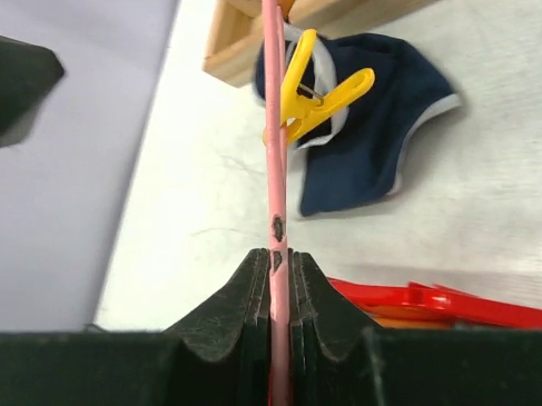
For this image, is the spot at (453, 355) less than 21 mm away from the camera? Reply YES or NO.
NO.
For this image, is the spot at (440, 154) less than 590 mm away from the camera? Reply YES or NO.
YES.
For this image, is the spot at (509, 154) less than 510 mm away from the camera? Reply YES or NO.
YES.
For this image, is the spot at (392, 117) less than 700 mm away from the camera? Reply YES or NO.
YES.
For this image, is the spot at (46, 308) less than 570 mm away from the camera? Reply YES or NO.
NO.
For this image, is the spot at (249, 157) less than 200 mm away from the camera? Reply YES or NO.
NO.
